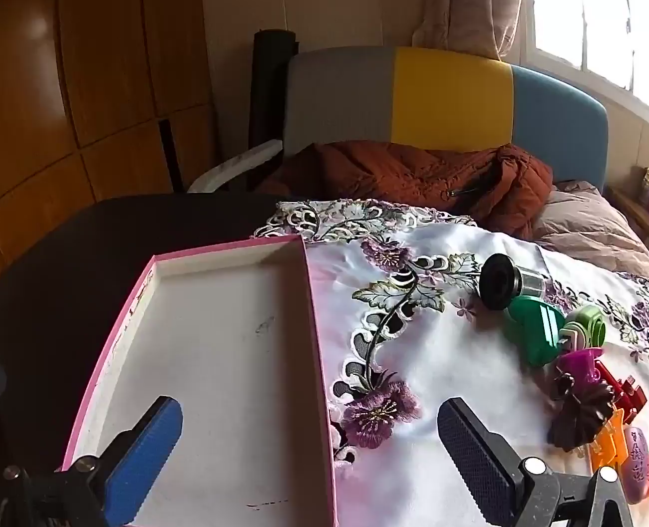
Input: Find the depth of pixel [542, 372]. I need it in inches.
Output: 8.6in
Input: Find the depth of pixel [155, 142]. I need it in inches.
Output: 40.6in
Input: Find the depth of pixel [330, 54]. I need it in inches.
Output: 34.9in
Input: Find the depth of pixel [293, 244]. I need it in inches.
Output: 13.8in
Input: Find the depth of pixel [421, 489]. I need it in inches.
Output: 5.8in
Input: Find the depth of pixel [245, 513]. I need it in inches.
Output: 5.3in
